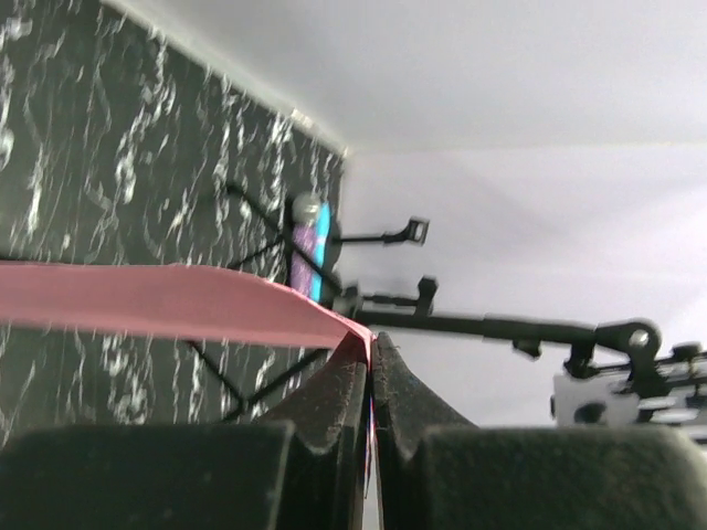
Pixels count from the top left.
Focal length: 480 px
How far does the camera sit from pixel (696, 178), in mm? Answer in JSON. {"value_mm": 824}
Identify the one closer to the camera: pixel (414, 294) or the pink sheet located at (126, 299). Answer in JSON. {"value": "pink sheet located at (126, 299)"}
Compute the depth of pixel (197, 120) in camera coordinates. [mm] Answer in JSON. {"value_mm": 634}
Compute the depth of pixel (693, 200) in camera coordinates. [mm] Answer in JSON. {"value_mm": 823}
